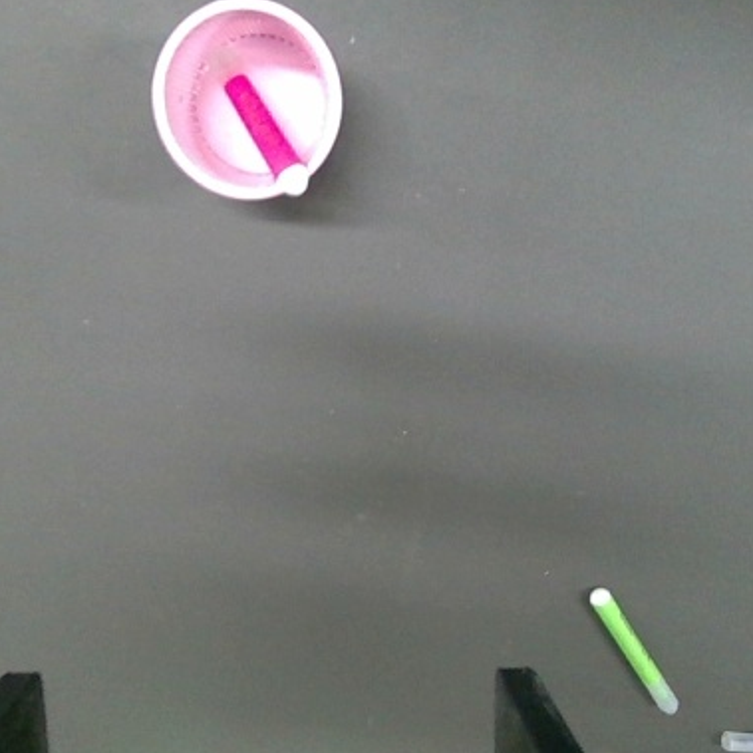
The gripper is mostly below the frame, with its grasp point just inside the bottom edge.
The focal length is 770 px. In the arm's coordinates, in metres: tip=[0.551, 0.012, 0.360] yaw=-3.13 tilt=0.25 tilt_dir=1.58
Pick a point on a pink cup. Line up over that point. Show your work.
Pink cup: at (257, 38)
Where the gripper would land: (305, 343)
Offset right in the picture ≈ -0.021 m
Offset up in the picture ≈ 0.178 m
Picture right, in the arm's axes = (cos(yaw), sin(yaw)) = (cos(-3.13), sin(-3.13)) = (-1.000, -0.012)
Picture up, in the arm's axes = (-sin(yaw), cos(yaw)) = (0.012, -1.000)
Move = offset right × picture right + offset up × picture up = -0.021 × (-1.000, -0.012) + 0.178 × (0.012, -1.000) = (0.023, -0.178) m
Goal = tip + move = (0.551, 0.012) + (0.023, -0.178) = (0.574, -0.166) m
Length of the move = √(0.023² + (-0.178)²) = 0.179 m
Already lined up (within 0.02 m)? 0.179 ≥ 0.02, so no
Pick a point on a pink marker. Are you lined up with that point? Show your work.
Pink marker: at (283, 161)
Where the gripper would land: (305, 343)
Offset right in the picture ≈ -0.007 m
Offset up in the picture ≈ 0.113 m
Picture right, in the arm's axes = (cos(yaw), sin(yaw)) = (cos(-3.13), sin(-3.13)) = (-1.000, -0.012)
Picture up, in the arm's axes = (-sin(yaw), cos(yaw)) = (0.012, -1.000)
Move = offset right × picture right + offset up × picture up = -0.007 × (-1.000, -0.012) + 0.113 × (0.012, -1.000) = (0.008, -0.113) m
Goal = tip + move = (0.551, 0.012) + (0.008, -0.113) = (0.559, -0.101) m
Length of the move = √(0.008² + (-0.113)²) = 0.113 m
Lined up (within 0.02 m)? 0.113 ≥ 0.02, so no
